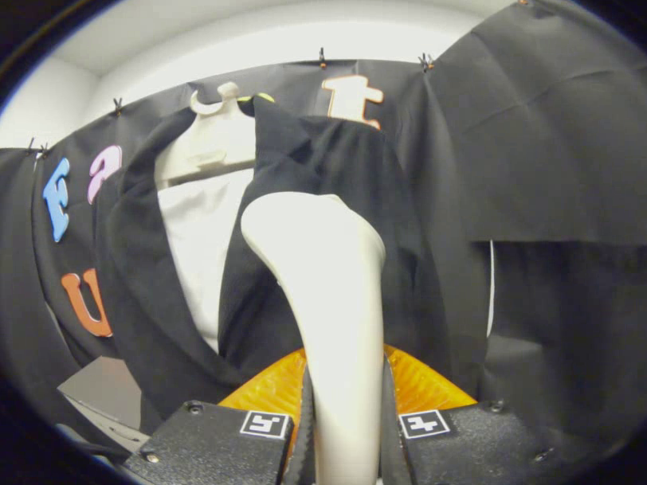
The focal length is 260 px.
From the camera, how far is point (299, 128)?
0.233m

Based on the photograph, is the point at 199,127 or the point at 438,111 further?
the point at 438,111

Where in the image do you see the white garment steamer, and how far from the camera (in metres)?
[328,290], 0.117 metres

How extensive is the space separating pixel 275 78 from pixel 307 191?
0.764m

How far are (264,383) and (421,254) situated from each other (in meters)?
0.183

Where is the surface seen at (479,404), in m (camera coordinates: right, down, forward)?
(0.052, 0.066, 0.059)

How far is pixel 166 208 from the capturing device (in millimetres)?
228

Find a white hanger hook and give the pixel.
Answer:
(228, 95)

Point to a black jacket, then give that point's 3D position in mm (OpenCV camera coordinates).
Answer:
(344, 185), at (18, -58, 224)

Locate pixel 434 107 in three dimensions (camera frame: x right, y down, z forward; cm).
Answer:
(36.3, -53.3, 69.9)

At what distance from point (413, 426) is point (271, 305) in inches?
6.54

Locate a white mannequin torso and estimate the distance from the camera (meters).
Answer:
(201, 233), 0.227 meters

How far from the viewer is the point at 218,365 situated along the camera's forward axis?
20.1 centimetres

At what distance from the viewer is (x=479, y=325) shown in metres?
0.660

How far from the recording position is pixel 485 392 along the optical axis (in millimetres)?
599

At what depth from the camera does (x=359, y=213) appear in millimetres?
218

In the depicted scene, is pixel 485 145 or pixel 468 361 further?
pixel 468 361

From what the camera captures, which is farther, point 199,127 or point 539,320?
point 539,320

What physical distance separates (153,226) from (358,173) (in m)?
0.213

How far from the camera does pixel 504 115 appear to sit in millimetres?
420

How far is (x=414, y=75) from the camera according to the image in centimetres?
69.8
